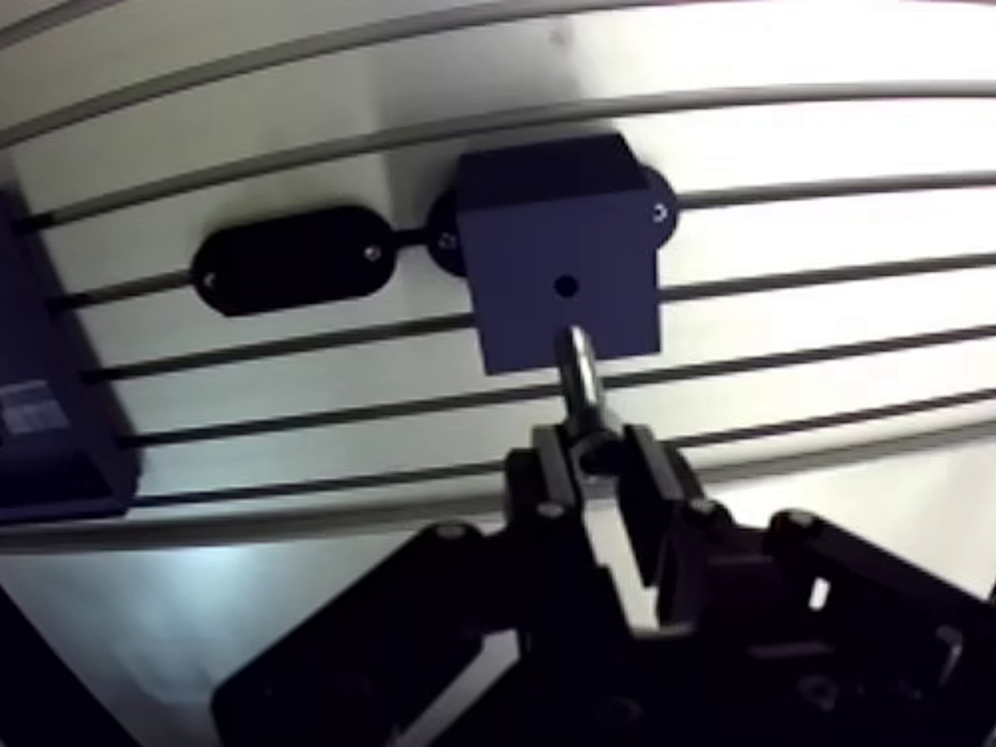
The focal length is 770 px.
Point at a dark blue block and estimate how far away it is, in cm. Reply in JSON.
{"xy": [557, 227], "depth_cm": 27.9}
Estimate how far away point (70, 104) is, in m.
0.316
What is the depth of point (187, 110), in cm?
32.1
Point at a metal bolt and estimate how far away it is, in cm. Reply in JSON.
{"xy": [579, 378], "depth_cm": 18.7}
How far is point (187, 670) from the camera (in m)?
0.563
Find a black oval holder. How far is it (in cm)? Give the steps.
Location: (289, 265)
Edge pixels: (288, 218), (301, 304)
Size in pixels = sqrt((301 - 288)**2 + (304 - 218)**2) = 87 px
True size ~ 4.2 cm
Depth = focal length * true size / size in pixels = 770 * 4.2 / 87 = 37.2 cm
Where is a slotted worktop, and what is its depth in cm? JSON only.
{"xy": [849, 122], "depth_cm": 31.4}
